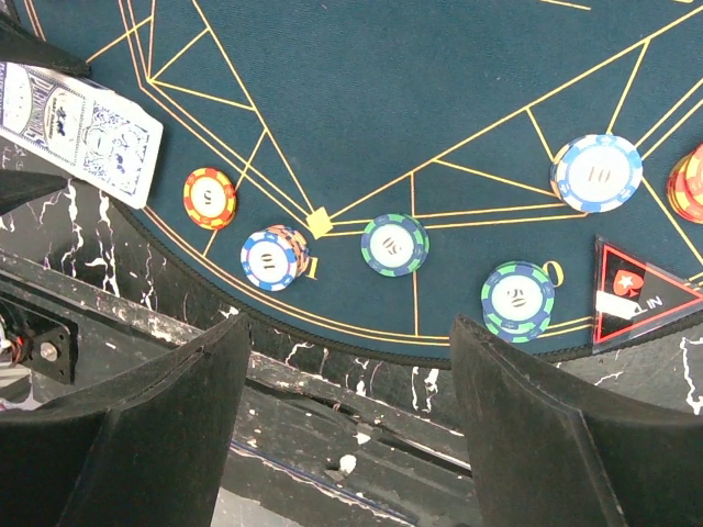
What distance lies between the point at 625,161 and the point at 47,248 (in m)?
0.44

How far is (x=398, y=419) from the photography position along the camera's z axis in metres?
0.33

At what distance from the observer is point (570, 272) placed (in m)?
0.25

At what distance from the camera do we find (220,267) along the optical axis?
32.4cm

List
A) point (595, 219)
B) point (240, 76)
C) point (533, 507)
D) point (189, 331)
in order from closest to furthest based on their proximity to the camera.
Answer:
point (533, 507), point (595, 219), point (240, 76), point (189, 331)

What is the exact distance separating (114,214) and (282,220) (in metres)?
0.15

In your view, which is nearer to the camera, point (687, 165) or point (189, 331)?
point (687, 165)

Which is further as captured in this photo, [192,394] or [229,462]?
[229,462]

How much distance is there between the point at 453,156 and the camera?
25.3 cm

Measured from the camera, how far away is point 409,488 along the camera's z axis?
0.34m

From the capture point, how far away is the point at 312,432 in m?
0.35

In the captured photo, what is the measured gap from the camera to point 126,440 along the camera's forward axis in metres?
0.07

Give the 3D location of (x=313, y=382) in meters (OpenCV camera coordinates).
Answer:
(-0.030, 0.090, 0.339)

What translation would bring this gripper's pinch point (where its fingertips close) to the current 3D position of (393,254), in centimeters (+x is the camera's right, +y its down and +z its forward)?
(2.8, -2.8, 12.1)

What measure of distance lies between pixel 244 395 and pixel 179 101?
237mm

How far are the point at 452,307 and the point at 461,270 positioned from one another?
26 millimetres

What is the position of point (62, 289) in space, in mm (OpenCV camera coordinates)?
(-267, 20, 393)

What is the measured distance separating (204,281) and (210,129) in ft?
0.37

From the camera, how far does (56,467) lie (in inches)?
2.10

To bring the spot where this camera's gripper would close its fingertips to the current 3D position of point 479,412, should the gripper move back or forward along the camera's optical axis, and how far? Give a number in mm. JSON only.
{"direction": "back", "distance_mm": 35}

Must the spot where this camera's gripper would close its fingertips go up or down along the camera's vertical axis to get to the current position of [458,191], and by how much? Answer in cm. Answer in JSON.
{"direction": "up", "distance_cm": 6.5}

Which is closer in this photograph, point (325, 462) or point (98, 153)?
point (98, 153)

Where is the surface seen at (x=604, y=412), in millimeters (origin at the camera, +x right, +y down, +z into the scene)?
(40, 23, 68)

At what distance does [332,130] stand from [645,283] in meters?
0.20

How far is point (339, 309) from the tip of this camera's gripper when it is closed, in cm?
15.6

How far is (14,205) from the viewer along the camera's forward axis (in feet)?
0.98

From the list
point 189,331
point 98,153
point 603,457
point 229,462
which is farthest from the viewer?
point 229,462
